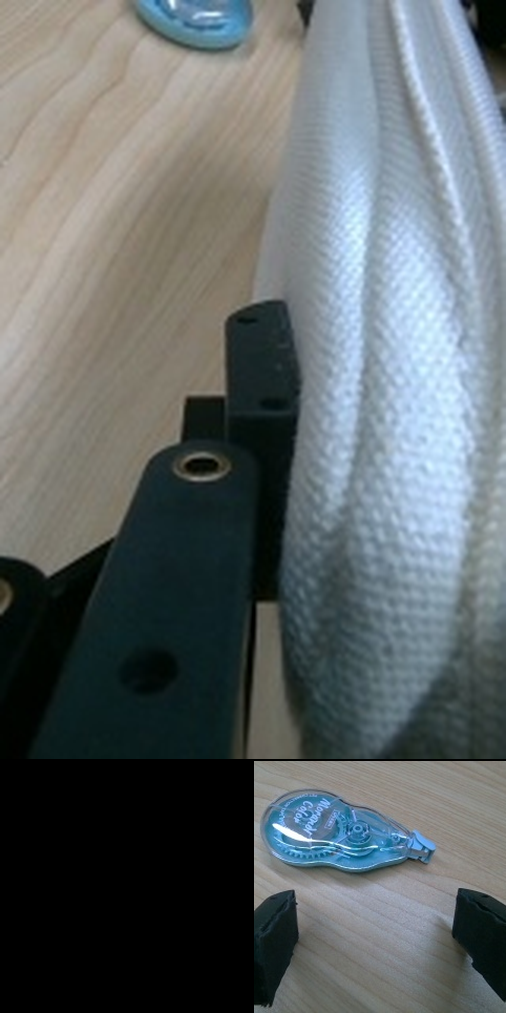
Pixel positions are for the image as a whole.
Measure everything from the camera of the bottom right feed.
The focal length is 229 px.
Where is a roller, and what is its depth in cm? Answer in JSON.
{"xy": [337, 832], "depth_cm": 12.0}
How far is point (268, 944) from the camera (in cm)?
6.3
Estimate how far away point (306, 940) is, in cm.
10.4
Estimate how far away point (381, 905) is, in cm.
11.2
